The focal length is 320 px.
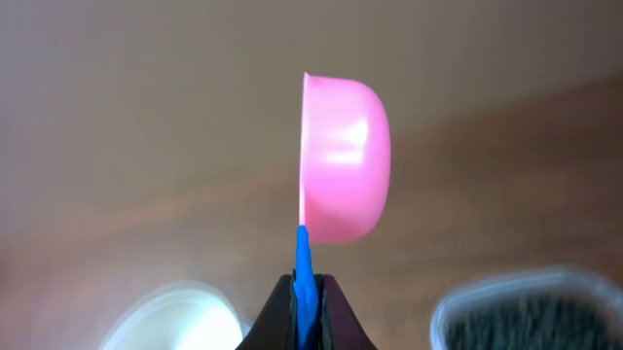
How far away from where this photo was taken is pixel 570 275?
28.0cm

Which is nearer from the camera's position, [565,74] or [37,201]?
[565,74]

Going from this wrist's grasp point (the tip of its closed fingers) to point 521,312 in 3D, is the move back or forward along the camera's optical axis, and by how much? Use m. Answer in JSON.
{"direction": "forward", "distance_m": 0.197}

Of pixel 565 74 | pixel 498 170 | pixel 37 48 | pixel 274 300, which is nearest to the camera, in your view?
pixel 274 300

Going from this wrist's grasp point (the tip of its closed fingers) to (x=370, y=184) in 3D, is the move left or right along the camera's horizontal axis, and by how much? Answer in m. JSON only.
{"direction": "right", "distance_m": 0.022}

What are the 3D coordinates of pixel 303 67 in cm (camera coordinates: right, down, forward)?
(-0.7, -14.7, 43.3)

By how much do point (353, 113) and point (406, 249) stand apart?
1.116ft

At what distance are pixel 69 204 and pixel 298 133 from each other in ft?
1.49

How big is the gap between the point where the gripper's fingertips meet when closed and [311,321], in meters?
0.02

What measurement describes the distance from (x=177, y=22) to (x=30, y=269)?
21.56 inches

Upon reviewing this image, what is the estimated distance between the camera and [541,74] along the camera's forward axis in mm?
484

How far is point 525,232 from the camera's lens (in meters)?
0.39

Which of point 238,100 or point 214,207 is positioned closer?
point 238,100

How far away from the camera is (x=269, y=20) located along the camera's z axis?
382mm

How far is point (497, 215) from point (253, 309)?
1.127 ft

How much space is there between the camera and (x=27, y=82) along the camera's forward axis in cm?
40.5

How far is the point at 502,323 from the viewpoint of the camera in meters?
0.29

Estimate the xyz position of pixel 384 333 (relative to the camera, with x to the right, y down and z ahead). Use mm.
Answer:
(87, 182, 357)

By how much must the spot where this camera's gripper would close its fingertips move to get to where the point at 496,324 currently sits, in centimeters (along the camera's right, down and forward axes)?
(17.7, 10.5, 19.7)

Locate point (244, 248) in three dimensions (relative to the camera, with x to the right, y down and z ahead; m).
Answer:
(-0.097, 0.113, 0.482)

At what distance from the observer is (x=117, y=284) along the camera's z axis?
503 millimetres

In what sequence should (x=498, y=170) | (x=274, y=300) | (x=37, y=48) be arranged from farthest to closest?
(x=498, y=170) → (x=37, y=48) → (x=274, y=300)

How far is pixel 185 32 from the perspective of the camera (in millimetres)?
381

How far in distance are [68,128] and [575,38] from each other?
2.452 feet

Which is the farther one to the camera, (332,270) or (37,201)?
(37,201)

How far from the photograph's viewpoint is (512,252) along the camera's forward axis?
0.38 metres

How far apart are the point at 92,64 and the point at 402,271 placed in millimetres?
472
